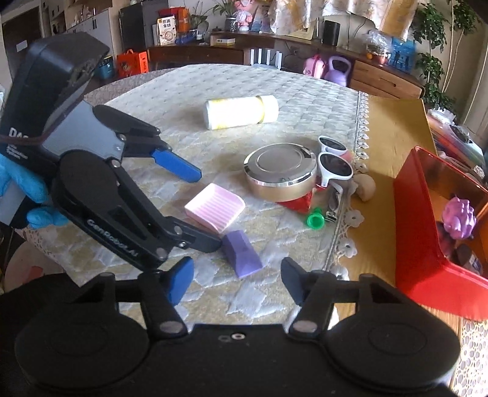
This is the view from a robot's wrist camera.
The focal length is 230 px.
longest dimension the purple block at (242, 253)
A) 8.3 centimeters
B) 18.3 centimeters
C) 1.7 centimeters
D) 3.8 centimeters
D
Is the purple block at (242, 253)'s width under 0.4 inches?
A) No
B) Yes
A
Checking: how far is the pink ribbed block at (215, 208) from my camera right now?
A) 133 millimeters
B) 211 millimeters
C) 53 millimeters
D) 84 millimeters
B
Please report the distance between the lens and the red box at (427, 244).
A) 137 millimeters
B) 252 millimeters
A
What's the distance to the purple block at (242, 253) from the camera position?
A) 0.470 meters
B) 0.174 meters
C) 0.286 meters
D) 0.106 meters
B
